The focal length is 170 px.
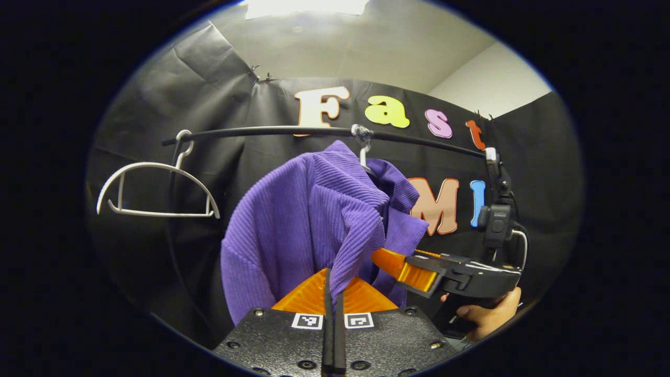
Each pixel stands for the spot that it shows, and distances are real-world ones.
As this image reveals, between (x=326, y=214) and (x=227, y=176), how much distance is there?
21.65 inches

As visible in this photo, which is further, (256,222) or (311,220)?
(311,220)

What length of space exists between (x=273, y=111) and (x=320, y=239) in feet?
2.50

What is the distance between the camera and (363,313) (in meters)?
0.06

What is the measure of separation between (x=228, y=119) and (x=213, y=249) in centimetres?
57.0

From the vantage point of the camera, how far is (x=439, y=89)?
58.60 inches

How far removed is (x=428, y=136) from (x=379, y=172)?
634 mm

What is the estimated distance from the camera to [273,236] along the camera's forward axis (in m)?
0.13

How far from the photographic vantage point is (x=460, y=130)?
74.1cm

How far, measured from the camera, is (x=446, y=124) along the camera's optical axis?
2.411 feet

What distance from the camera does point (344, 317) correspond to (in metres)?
0.07

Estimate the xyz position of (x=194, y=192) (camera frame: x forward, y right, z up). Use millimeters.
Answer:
(381, -428, -6)

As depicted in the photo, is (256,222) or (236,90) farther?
(236,90)

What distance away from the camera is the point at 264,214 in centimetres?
12.8

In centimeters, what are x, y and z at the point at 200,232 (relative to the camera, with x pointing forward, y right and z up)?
(40.0, -43.7, -15.4)

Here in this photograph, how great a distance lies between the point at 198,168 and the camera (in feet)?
1.30

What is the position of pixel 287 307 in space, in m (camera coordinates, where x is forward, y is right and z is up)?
(0.073, -0.027, -0.078)

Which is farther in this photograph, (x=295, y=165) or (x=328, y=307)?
(x=295, y=165)

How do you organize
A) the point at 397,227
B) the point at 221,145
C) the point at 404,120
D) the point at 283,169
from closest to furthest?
the point at 283,169 < the point at 397,227 < the point at 221,145 < the point at 404,120

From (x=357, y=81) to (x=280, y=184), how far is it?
958mm

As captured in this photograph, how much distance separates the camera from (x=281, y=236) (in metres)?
0.14

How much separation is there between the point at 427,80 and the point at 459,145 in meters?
1.61

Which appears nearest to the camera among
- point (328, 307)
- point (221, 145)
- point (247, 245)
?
point (328, 307)
